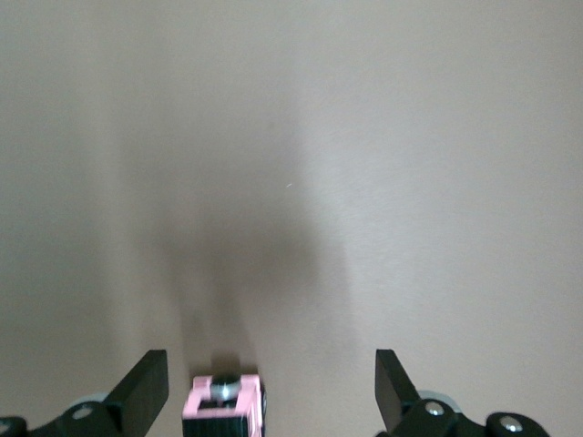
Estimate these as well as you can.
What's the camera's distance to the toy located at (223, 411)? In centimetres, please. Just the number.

21.8

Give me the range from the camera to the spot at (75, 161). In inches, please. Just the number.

10.1

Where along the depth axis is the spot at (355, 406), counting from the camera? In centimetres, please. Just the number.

26.1

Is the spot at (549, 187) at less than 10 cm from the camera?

No.

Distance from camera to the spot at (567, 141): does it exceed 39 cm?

No.

